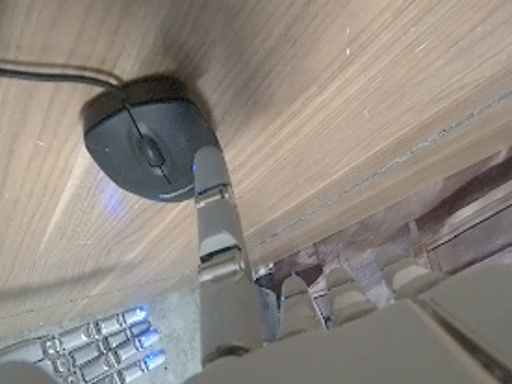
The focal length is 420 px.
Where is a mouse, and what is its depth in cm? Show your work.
Position in the image: (145, 119)
Opposite edges: (98, 166), (208, 117)
Size in the image = sqrt((208 - 98)^2 + (166 - 117)^2) = 120 px
Physical size ≈ 5.7 cm
Depth = focal length * physical size / size in the image = 420 * 5.7 / 120 = 19.9 cm
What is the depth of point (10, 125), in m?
0.18
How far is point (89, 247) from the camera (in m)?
0.41
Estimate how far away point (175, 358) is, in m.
0.99
